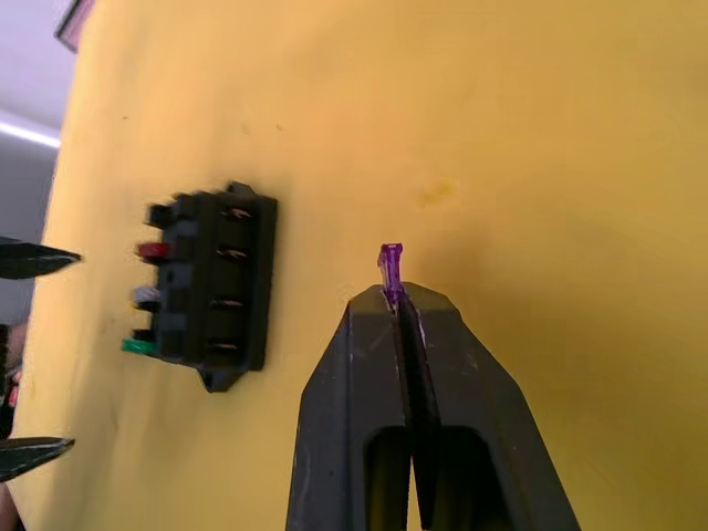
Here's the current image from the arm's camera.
Please tell me whether pixel (222, 144) or the small mauve fuse at (389, 262) is farther from the camera.
[1] pixel (222, 144)
[2] the small mauve fuse at (389, 262)
1
need distance pixel (544, 292) to the small mauve fuse at (389, 262)
[1] 0.051 m
[2] 0.034 m
2
which one closer to camera, pixel (232, 384) or pixel (691, 168)?
[1] pixel (691, 168)
[2] pixel (232, 384)
1
what is distance of pixel (542, 314) to the camera
[1] 0.084 m
[2] 0.512 m
[3] 0.154 m
[4] 0.281 m
1
